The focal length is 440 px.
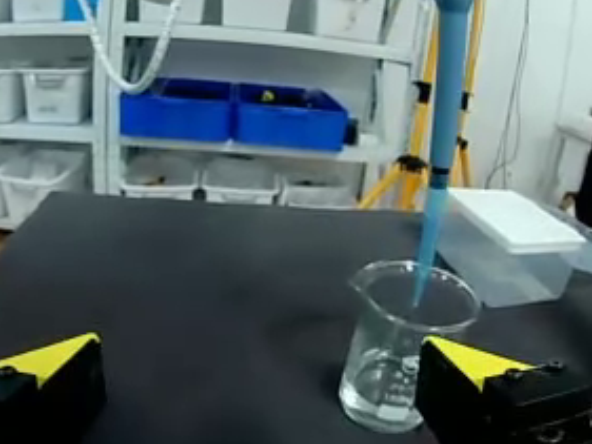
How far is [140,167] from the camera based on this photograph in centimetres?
185.4

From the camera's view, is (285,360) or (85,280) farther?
(85,280)

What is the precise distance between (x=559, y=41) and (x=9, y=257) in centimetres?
280.5

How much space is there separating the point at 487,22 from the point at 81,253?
2358 millimetres

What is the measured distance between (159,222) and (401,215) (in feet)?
0.939

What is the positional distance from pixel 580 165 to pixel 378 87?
4.208 feet

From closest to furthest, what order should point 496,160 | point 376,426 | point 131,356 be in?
point 376,426 < point 131,356 < point 496,160

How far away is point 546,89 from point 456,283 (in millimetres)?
2600

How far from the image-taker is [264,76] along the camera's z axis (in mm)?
2055

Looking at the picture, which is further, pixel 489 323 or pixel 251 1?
pixel 251 1

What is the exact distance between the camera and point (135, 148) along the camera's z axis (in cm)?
184.1

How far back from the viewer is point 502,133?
232.3 cm

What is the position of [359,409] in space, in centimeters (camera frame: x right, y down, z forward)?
(3.6, 10.5, 23.2)

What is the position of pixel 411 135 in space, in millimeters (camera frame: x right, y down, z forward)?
(454, -330, 1671)

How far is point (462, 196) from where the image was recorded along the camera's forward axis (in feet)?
1.378

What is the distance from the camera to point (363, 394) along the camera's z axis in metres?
0.228

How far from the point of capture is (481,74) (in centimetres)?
216.9

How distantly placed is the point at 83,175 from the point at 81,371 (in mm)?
1887

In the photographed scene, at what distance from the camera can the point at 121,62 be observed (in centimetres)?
145.8

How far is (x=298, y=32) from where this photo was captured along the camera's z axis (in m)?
1.631

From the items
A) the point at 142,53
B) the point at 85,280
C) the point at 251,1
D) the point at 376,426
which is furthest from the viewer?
the point at 142,53

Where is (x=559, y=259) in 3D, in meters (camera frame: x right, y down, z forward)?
(0.241, 0.039, 0.356)

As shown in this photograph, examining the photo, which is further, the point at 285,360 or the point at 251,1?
the point at 251,1
